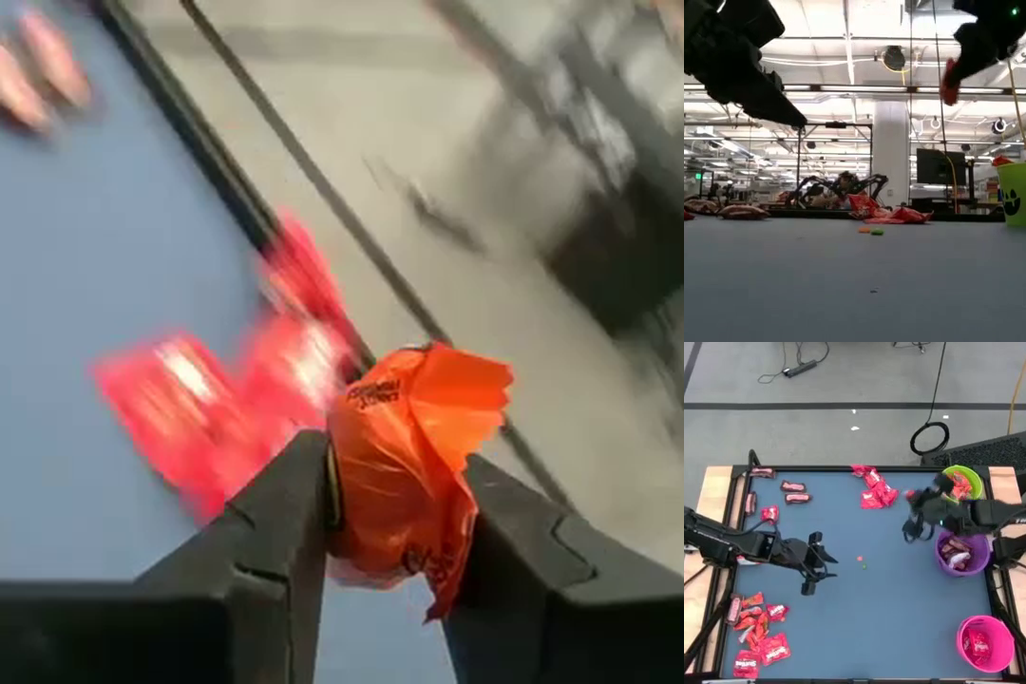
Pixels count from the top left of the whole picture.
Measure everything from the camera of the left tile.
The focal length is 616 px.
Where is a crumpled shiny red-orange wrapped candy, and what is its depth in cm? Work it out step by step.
Position in the image: (409, 474)
Edge pixels: (332, 455), (470, 490)
Apparent span = √((470 - 332)² + (490 - 455)²) = 142 px
Actual span ≈ 2.0 cm
Depth = focal length · actual span / apparent span = 616 · 2.0 / 142 = 8.7 cm
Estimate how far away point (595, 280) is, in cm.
225.2
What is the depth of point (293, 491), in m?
0.078
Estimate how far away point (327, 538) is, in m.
0.090
